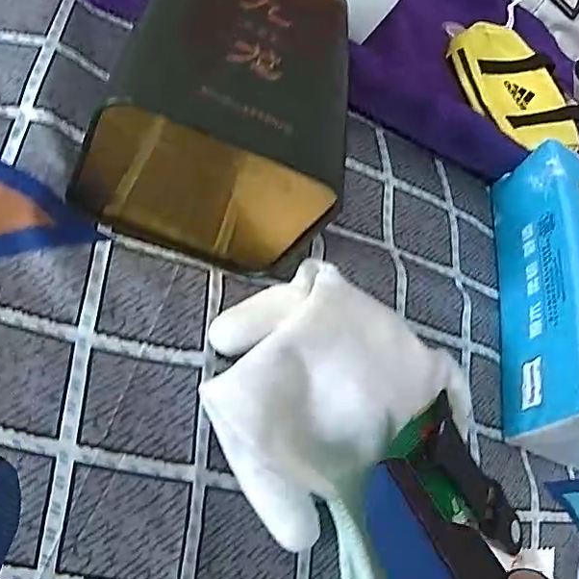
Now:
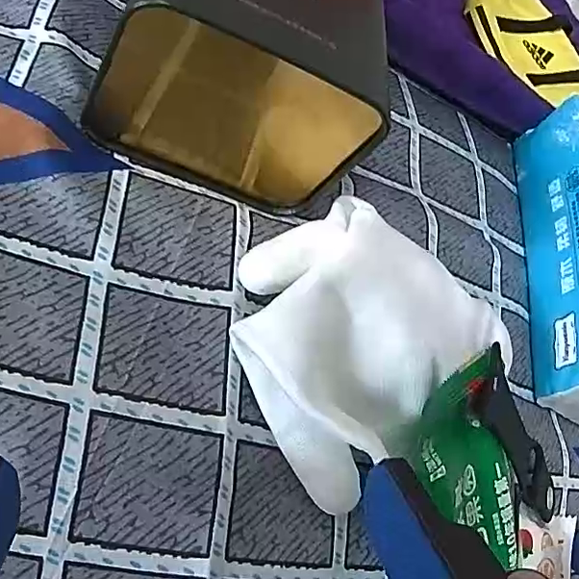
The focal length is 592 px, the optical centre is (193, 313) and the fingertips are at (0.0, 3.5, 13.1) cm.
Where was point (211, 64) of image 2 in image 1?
[178, 151]
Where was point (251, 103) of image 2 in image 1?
[223, 176]
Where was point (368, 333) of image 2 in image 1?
[325, 390]
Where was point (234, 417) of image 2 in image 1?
[202, 466]
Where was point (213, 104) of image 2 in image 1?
[189, 177]
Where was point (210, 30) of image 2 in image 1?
[174, 124]
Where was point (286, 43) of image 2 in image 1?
[245, 132]
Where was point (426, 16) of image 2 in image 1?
[401, 70]
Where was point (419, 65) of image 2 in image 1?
[396, 117]
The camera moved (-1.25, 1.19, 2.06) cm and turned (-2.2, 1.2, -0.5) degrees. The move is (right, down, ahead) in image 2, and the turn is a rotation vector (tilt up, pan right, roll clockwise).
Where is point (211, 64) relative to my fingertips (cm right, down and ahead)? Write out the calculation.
Match in image 1: (178, 151)
Lens distortion: too large to triangulate
Depth: about 14.7 cm
Right of the camera: about 0.5 cm
Down from the camera: about -6.6 cm
Offset = (right, down, depth) - fingertips = (0.5, -6.6, 14.7) - (0.0, 3.5, 13.1) = (0.5, -10.1, 1.6) cm
Between the fingers? no
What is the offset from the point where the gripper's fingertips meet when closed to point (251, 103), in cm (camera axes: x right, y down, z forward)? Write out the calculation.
Match in image 1: (223, 176)
Lens distortion: too large to triangulate
Depth: about 15.8 cm
Right of the camera: about 1.6 cm
Down from the camera: about -5.9 cm
Offset = (right, down, depth) - fingertips = (1.6, -5.9, 15.8) - (0.0, 3.5, 13.1) = (1.6, -9.4, 2.7) cm
Between the fingers? no
